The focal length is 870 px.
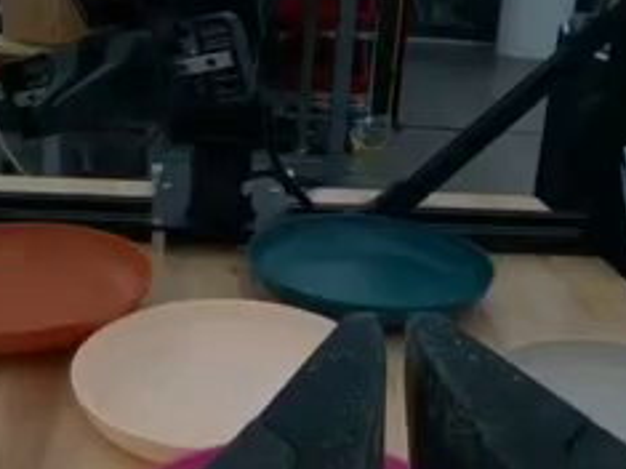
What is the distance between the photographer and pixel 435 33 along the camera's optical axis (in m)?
5.425

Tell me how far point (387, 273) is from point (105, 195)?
30.4 centimetres

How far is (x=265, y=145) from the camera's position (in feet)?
2.552

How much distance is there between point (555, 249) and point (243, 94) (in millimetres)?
393

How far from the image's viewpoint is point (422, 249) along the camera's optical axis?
30.22 inches

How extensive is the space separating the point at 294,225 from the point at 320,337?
0.184 meters

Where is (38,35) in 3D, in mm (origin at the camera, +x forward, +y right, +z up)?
(2872, -914, 663)

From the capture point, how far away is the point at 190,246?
0.795 m

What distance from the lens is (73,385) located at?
51.4cm

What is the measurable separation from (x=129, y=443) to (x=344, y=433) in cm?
44.0

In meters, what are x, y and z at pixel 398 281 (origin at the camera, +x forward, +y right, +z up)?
(0.721, 0.071, -0.038)

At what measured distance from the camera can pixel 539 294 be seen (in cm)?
74.8

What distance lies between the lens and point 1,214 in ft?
2.639

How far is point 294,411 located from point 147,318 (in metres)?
0.542

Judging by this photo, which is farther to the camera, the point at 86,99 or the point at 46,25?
the point at 46,25

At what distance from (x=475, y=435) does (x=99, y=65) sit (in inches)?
21.25

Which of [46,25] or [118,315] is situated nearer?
[118,315]

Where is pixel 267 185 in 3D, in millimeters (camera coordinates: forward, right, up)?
(894, -46, 51)

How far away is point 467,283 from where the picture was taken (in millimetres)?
705

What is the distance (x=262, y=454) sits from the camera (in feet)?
0.229
